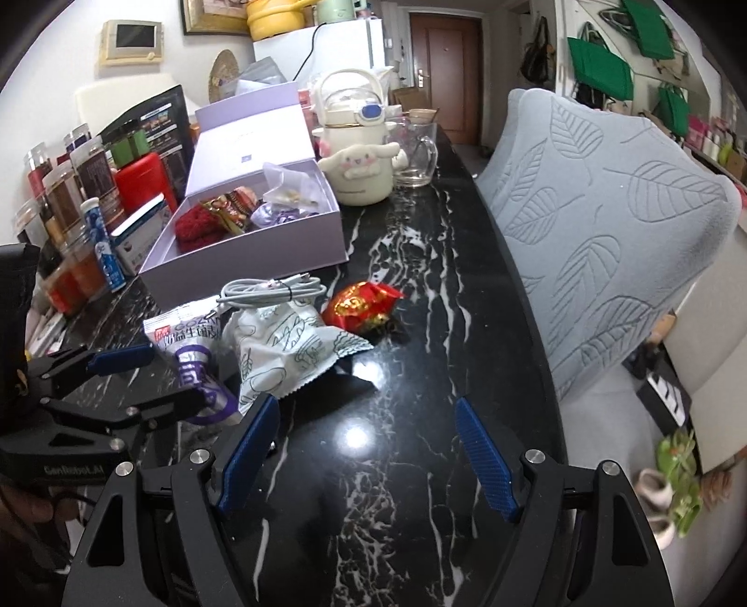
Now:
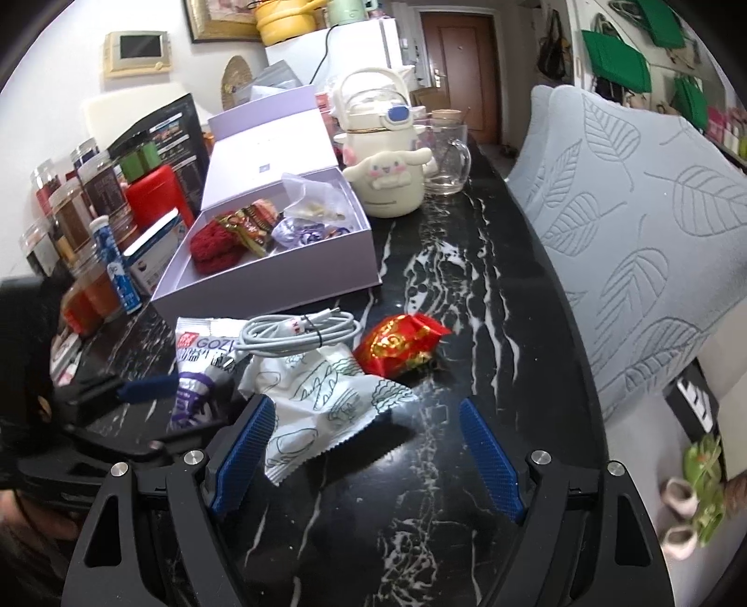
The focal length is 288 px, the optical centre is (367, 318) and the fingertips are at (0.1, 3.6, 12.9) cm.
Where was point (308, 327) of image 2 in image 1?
[281, 286]
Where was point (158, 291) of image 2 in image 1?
[144, 265]
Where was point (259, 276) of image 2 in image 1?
[237, 252]
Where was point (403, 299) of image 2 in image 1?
[366, 274]
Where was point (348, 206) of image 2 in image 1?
[322, 193]
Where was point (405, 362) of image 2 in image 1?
[364, 321]
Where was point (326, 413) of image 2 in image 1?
[293, 355]
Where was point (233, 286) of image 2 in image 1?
[214, 262]
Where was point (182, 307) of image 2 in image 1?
[166, 283]
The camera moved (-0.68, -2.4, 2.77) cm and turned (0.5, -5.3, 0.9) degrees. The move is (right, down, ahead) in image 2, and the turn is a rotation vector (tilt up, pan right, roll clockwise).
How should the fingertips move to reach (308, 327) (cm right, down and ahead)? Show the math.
Match in image 1: (281, 286)
Lens distortion: small
With the camera's turn undone = (281, 286) rotated by (-0.5, 5.3, -0.9) degrees = (309, 290)
Shift in y = 290 − 327 = -37 px
Pixels from centre = 290 − 318 = -28 px
Depth = (focal length × move down − pixels from centre × move ahead) ÷ shift = (288 × (-2.4) − (-28) × 2.77) ÷ (-37) = (-691.2 − (-77.56)) ÷ (-37) = -613.64 ÷ (-37) = 16.6 cm
Right of the camera = (x − centre x) × depth ÷ focal length = (308 − 367) × 16.6 ÷ 288 = -3.4 cm
Down from the camera = (y − centre y) × depth ÷ focal length = (327 − 318) × 16.6 ÷ 288 = 0.5 cm
From the fingertips = (right, down, depth) − fingertips = (-3.4, 0.5, 16.6) − (0.1, 3.6, 12.9) = (-3.5, -3.1, 3.7) cm
Would closing now pinch that exact spot? no
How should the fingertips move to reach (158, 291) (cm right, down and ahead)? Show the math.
Match in image 1: (144, 265)
Lens distortion: too large to triangulate
Estimated depth ≈ 23.3 cm
Right of the camera ≈ -21.1 cm
Down from the camera ≈ -2.8 cm
From the fingertips = (right, down, depth) − fingertips = (-21.1, -2.8, 23.3) − (0.1, 3.6, 12.9) = (-21.2, -6.4, 10.4) cm
Would closing now pinch that exact spot? no
